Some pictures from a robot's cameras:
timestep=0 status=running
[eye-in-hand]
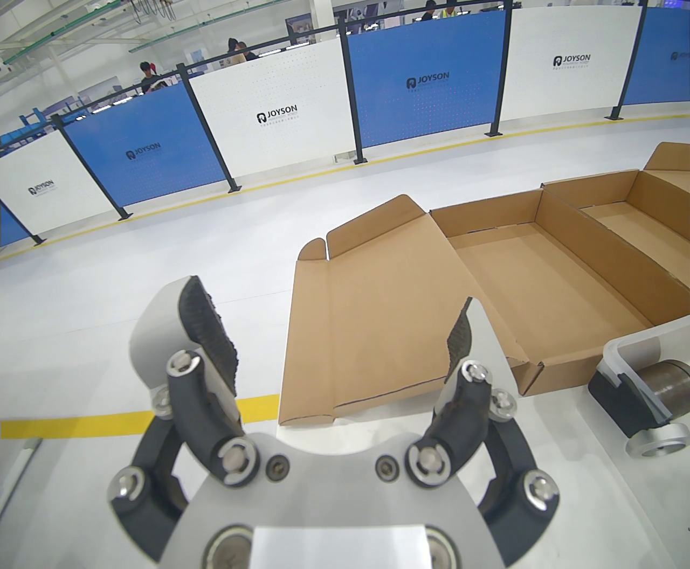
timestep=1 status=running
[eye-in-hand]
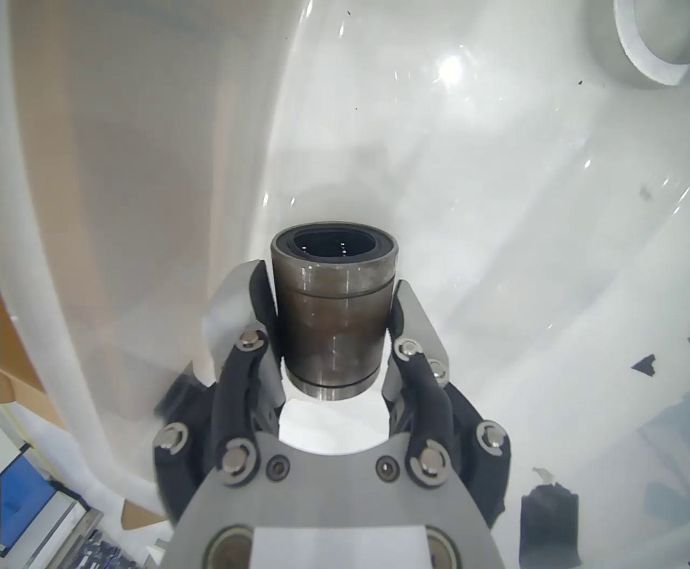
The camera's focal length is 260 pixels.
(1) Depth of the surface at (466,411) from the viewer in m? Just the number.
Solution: 0.08
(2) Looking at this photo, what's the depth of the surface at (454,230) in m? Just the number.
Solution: 0.12
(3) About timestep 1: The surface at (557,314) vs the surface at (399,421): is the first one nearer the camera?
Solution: no
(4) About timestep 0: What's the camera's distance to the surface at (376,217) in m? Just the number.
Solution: 0.47
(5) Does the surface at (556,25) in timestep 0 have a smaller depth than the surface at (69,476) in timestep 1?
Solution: yes
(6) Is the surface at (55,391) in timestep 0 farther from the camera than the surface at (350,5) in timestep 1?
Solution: yes
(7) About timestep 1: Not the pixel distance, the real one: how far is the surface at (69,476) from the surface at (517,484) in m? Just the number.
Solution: 5.12
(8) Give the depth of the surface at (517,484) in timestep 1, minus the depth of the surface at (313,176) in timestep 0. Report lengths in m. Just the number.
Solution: -2.48
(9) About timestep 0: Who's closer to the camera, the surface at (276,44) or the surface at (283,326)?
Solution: surface at (283,326)
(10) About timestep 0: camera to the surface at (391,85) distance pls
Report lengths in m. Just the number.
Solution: 2.33
